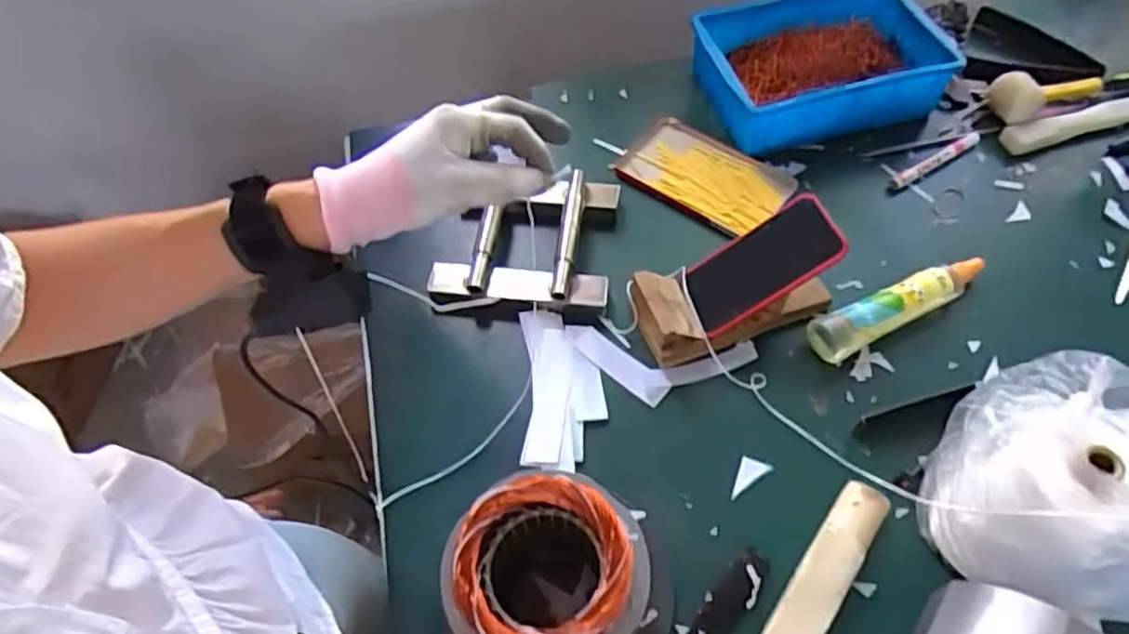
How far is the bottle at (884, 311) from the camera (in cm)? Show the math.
Opposite edges: (814, 352), (981, 257)
Physical size ~ 20.4 cm
Size in pixels = sqrt((981 - 814)**2 + (352 - 257)**2) = 192 px
Focal length ~ 700 px
Depth = focal length * physical size / size in pixels = 700 * 20.4 / 192 = 74.4 cm
